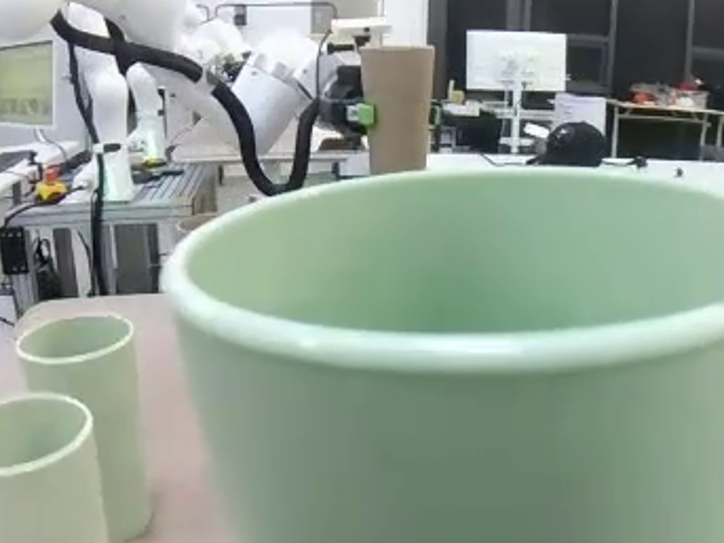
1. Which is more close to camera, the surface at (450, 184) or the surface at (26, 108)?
The surface at (450, 184).
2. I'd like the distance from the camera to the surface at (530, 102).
533.3 centimetres.
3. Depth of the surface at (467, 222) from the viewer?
12.1 centimetres.
